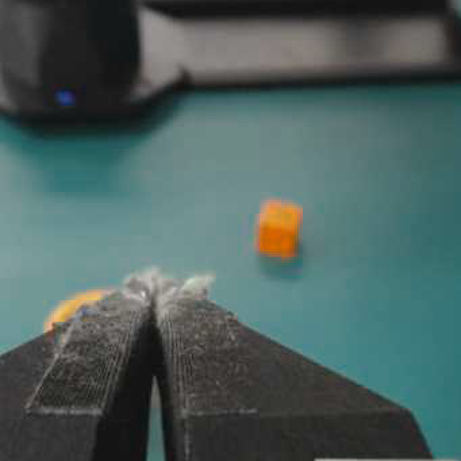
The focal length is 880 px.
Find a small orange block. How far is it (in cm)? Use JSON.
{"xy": [279, 219], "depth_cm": 51.8}
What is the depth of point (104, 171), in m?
0.589
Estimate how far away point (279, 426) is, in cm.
8.9
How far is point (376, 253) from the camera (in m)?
0.532
